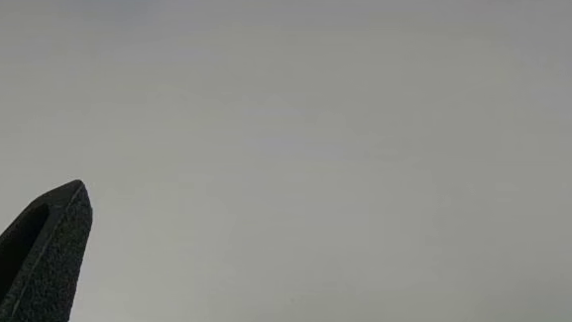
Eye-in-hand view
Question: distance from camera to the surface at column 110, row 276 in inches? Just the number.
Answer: 11

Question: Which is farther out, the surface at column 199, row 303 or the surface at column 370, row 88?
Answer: surface at column 370, row 88

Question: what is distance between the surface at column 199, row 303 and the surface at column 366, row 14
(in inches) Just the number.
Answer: 10

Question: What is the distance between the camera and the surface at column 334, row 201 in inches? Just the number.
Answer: 12

